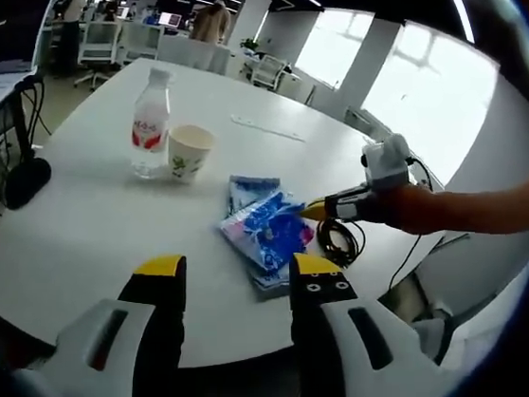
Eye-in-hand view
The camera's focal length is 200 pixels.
estimated depth of the paper cup at (192, 149):
28.2 centimetres
the small blue packet at (268, 232) range from camera:
28.0 centimetres
the paper cup at (192, 149) size along longest axis:
9.1 centimetres
